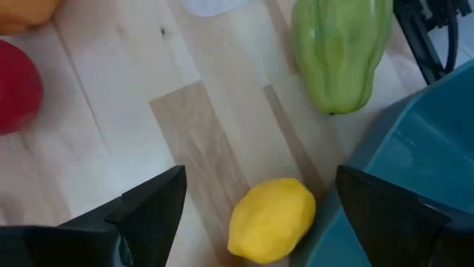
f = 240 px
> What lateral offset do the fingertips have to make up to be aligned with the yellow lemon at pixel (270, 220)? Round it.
1cm right
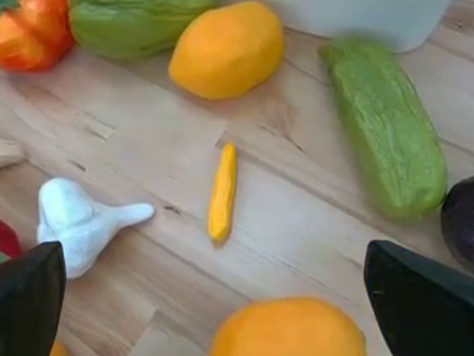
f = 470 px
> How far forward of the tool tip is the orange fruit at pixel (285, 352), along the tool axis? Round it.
8cm
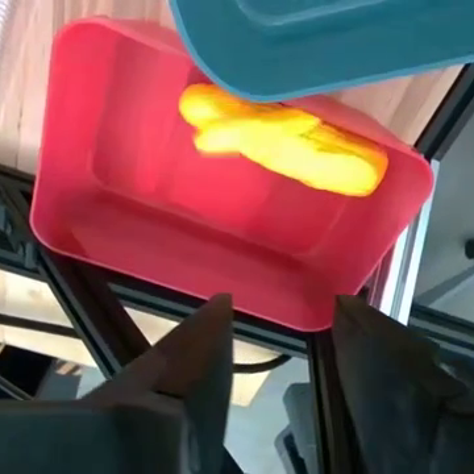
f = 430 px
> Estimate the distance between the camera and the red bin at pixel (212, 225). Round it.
31cm
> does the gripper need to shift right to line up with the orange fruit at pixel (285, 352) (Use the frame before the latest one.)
yep
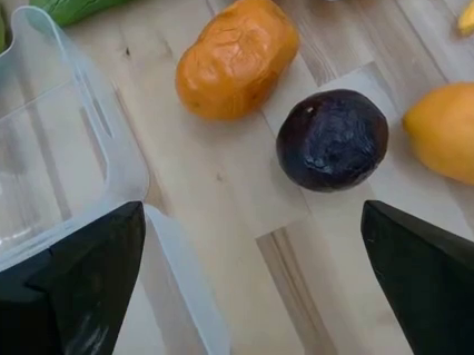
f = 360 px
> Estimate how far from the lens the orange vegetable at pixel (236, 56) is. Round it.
22cm
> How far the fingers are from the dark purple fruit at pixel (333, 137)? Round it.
11cm
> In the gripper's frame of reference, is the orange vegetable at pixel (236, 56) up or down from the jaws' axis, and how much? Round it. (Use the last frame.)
4cm up
